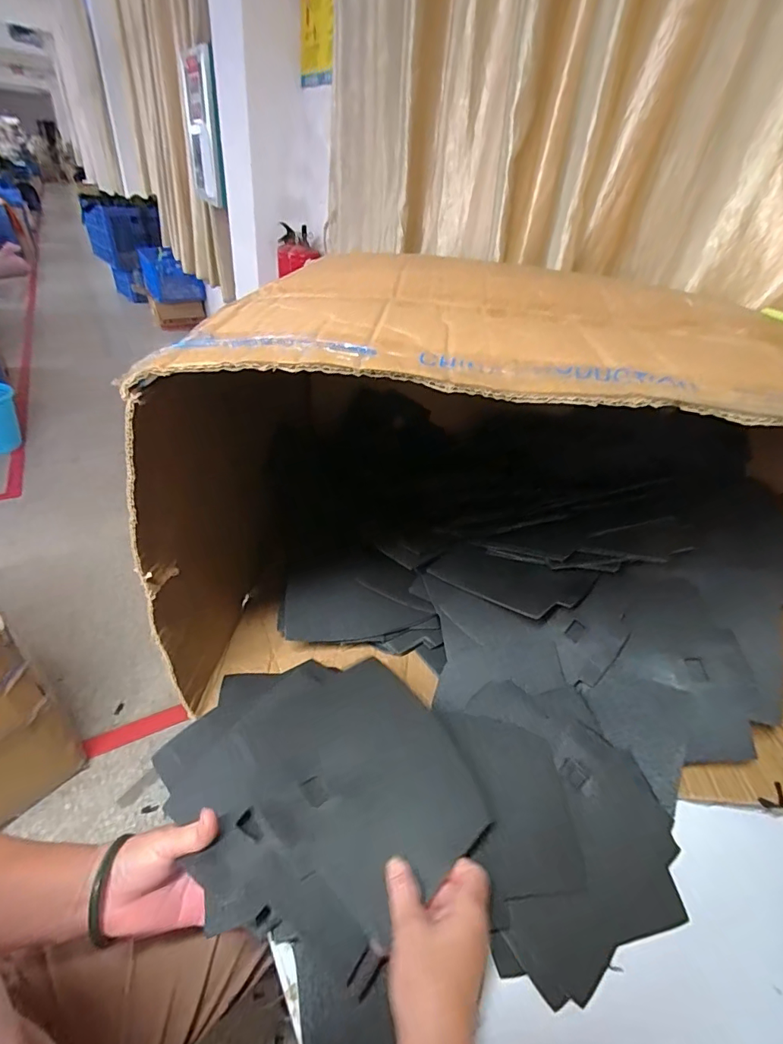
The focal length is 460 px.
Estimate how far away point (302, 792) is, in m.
0.43
